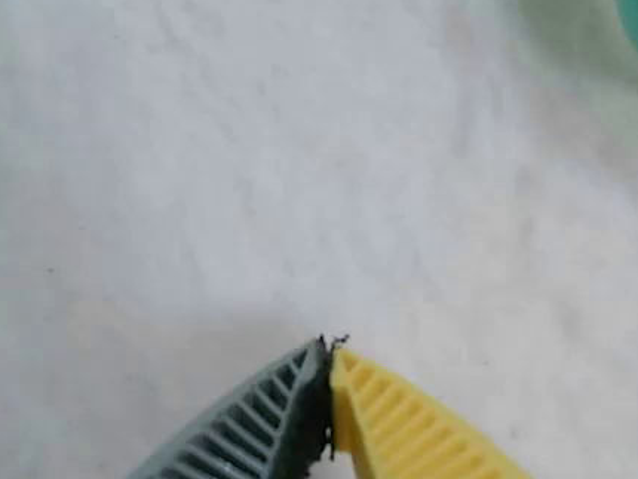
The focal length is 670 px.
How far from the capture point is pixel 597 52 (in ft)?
0.537

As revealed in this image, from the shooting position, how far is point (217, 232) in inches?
6.95

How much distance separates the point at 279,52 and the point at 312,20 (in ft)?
0.041

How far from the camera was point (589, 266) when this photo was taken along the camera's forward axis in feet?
0.509

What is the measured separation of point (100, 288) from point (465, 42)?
0.375 ft

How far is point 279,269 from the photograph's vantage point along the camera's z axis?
0.561 feet

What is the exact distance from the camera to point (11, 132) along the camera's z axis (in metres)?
0.195

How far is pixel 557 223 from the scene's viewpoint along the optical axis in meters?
0.159

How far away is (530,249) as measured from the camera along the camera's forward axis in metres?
0.159

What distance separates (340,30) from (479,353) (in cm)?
9.2

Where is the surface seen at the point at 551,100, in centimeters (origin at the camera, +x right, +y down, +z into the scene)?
(5.8, -3.5, 16.4)

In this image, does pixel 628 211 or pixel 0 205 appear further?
pixel 0 205

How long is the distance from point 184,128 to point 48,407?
0.263ft

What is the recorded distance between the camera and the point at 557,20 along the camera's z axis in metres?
0.167

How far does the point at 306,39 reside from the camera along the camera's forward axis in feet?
0.594

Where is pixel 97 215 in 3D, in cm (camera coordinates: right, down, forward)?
(-5.9, -0.6, 18.5)

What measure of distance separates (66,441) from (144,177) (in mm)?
70

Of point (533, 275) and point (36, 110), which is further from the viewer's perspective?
point (36, 110)

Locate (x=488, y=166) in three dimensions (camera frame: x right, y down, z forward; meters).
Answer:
(0.042, -0.018, 0.164)

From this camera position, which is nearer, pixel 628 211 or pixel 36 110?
pixel 628 211
